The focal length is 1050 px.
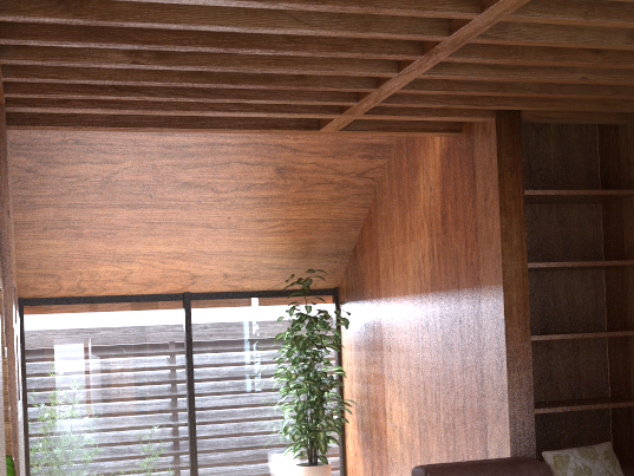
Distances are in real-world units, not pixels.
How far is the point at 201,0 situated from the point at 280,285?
189 inches

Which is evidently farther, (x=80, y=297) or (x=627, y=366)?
(x=80, y=297)

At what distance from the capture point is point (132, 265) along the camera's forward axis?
24.6 ft

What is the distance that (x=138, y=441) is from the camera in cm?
773

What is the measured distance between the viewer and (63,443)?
7590mm

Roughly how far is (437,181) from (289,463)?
291 cm

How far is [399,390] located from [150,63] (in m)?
3.41

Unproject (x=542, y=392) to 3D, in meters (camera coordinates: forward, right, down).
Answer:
(5.78, 1.27, 0.87)

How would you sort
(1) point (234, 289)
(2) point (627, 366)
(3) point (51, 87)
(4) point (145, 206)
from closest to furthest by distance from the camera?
(3) point (51, 87) < (2) point (627, 366) < (4) point (145, 206) < (1) point (234, 289)

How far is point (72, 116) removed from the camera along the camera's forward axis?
208 inches

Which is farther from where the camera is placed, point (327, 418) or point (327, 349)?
point (327, 349)

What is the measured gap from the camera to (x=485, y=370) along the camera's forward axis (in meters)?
5.54

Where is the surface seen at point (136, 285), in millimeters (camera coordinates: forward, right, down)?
(7709, -1314, 349)

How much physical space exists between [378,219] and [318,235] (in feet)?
1.83

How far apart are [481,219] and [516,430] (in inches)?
44.8

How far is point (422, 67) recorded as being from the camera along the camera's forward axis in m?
4.32

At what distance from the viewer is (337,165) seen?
22.9 ft

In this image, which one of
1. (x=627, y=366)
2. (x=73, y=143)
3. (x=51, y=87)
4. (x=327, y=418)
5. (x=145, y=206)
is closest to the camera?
(x=51, y=87)

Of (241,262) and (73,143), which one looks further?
(241,262)

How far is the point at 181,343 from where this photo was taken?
25.9 ft

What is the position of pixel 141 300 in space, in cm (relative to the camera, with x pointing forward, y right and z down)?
(781, -130, 47)

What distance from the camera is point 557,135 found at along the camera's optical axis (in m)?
5.95

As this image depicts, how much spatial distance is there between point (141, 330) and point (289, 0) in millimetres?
4772
